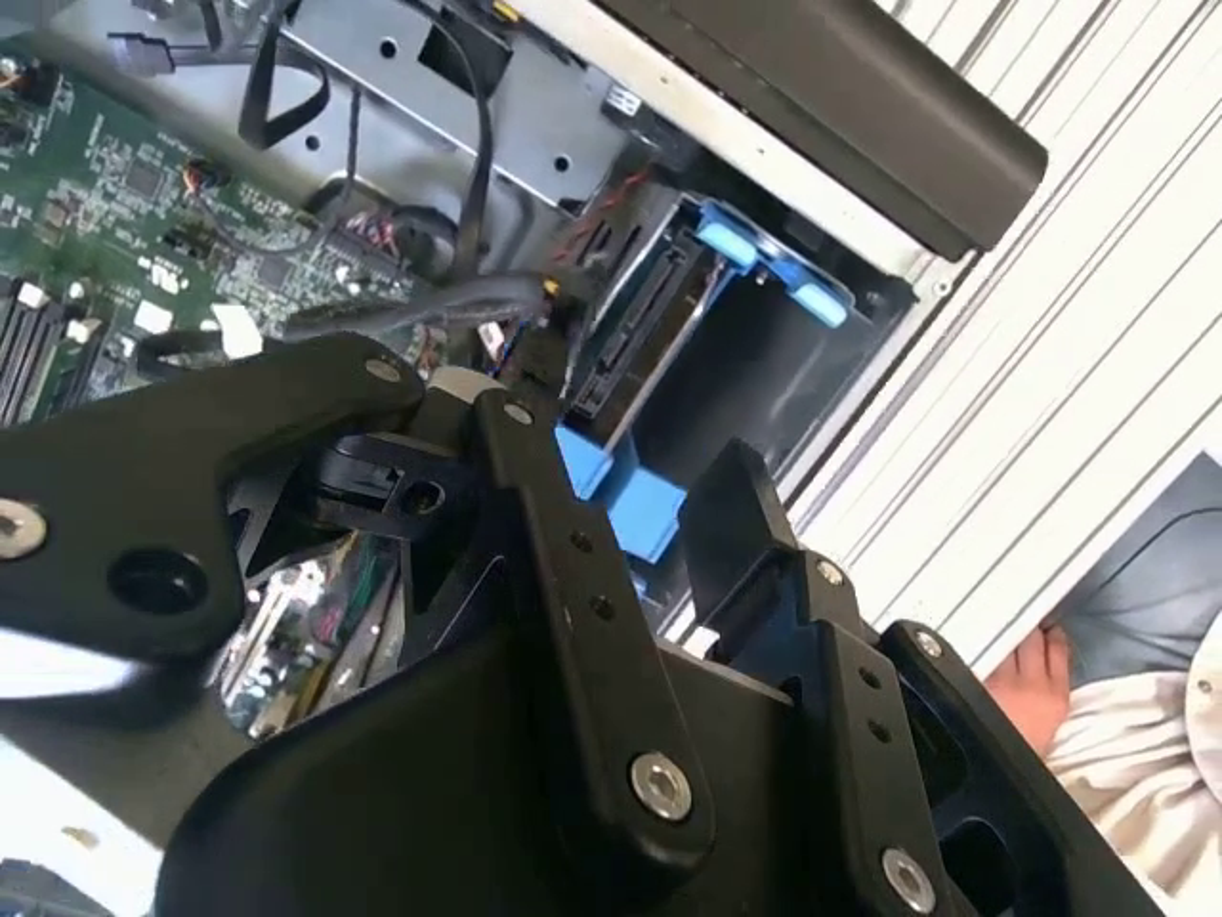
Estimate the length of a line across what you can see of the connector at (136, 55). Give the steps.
True span ≈ 2.1 cm
Opposite edges: (111, 55), (170, 55)
Span in the image = 170 − 111 = 59 px
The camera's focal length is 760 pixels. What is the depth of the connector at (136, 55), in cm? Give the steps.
Depth = focal length × true span ÷ span in the image = 760 × 2.1 ÷ 59 = 27.1 cm
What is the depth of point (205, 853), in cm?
5.0
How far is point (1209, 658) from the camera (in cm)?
64.7
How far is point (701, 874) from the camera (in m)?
0.065
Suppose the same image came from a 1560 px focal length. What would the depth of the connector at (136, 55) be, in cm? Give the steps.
Depth = focal length × true span ÷ span in the image = 1560 × 2.1 ÷ 59 = 55.5 cm
